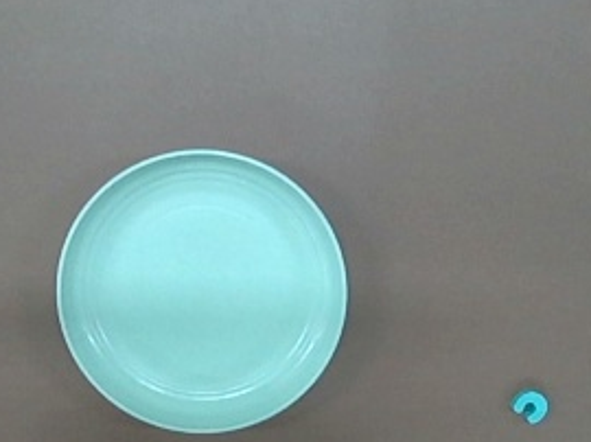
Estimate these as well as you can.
> Please compute the straight-line distance between the green plate at x=202, y=292 and the surface at x=176, y=324. Answer in cm. Round it. Leave out the unit. Write 'absent' for anything that's not in the picture.
3
> Estimate depth: the surface at x=246, y=324. Answer in cm. Round it. Leave out the unit.
60
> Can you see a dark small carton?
No
> How far is the surface at x=156, y=351 from me, looking through this camera, in cm? Round it. Leave out the unit.
59
